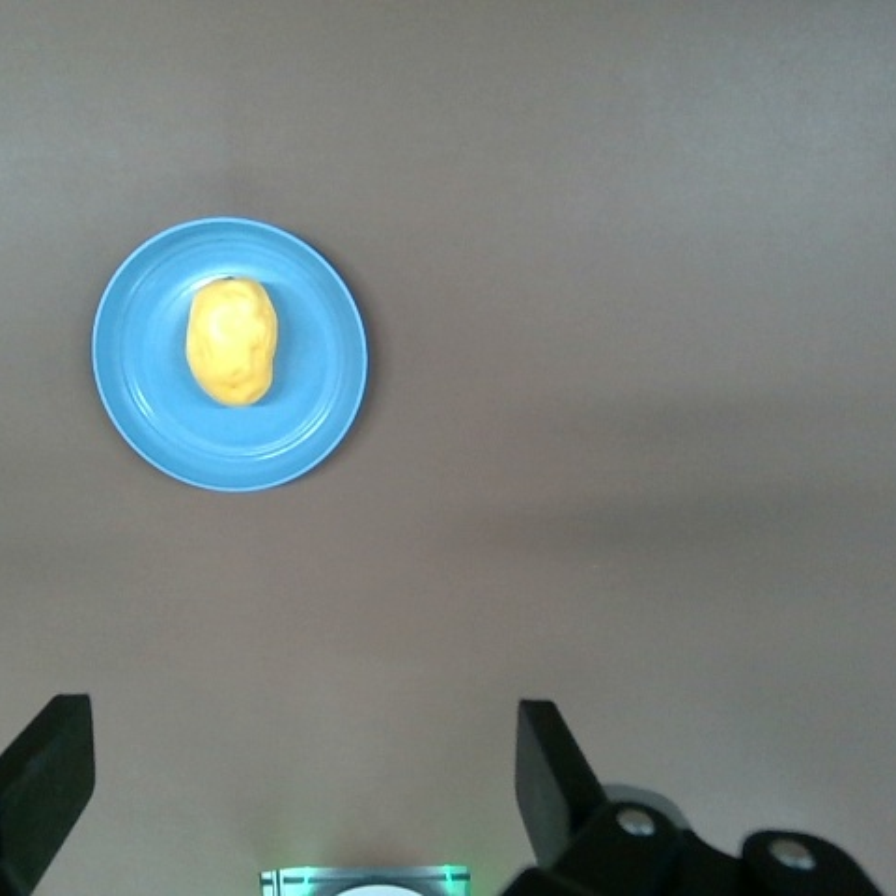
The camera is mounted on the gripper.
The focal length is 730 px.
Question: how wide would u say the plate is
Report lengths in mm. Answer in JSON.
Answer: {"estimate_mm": 200}

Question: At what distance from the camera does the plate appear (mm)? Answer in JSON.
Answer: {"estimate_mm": 555}

